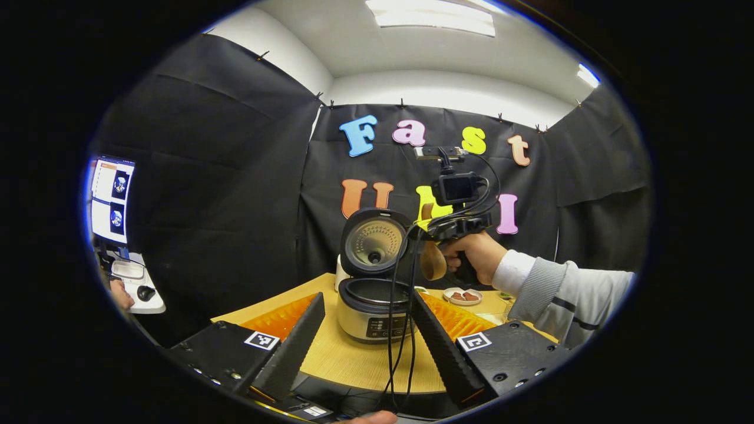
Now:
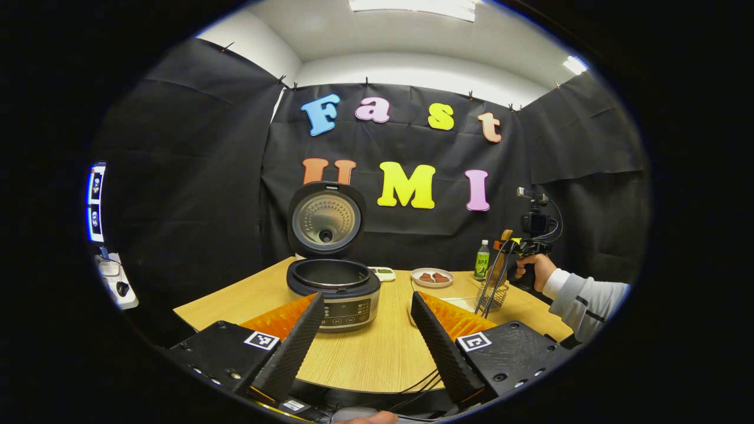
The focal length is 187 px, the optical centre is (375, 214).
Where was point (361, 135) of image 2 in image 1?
[398, 158]
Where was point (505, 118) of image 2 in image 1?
[533, 140]
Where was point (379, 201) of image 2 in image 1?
[415, 223]
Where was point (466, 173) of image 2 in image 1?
[497, 197]
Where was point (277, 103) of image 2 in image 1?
[315, 121]
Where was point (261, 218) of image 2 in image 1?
[298, 233]
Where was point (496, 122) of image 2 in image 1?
[524, 145]
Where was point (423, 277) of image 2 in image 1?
[454, 295]
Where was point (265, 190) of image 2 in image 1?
[304, 207]
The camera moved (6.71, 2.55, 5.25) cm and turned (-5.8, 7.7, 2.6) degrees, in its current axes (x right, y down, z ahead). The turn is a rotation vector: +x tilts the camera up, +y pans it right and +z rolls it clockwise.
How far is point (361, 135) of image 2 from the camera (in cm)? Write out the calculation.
Same point in image 1: (398, 158)
Lens distortion: too large to triangulate
Depth by eye ≈ 107.7 cm
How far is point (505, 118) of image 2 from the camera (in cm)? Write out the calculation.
Same point in image 1: (533, 140)
Lens distortion: too large to triangulate
Depth by eye ≈ 102.8 cm
